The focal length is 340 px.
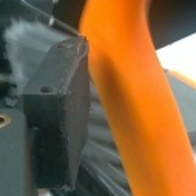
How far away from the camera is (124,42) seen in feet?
0.32

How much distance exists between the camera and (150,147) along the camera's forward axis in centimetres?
9.4

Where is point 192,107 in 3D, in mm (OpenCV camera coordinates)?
(117, 12, 407)

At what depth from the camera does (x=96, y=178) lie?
13.7 centimetres

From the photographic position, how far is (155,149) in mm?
93

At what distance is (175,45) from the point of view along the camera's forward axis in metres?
0.58

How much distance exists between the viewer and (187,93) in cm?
43.5

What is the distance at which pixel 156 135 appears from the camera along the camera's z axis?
3.69 inches

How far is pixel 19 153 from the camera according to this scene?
0.211 ft

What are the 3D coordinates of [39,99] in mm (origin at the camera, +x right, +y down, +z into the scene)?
(-12, 0, 74)

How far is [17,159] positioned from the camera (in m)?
0.06

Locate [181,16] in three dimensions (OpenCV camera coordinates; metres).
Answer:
(0.356, -0.348, 1.376)
